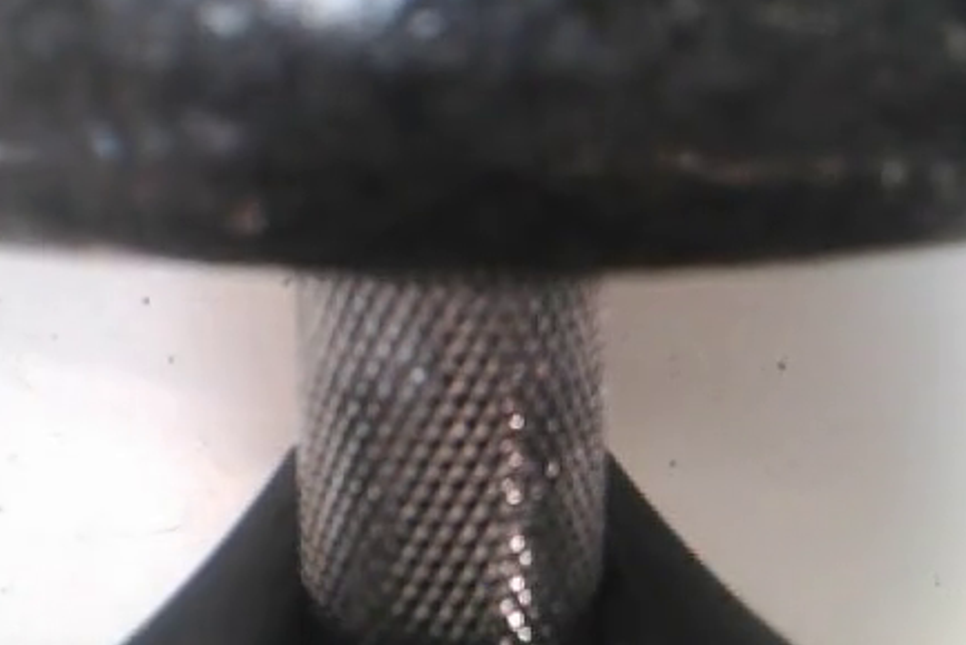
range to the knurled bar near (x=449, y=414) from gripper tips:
5 centimeters.
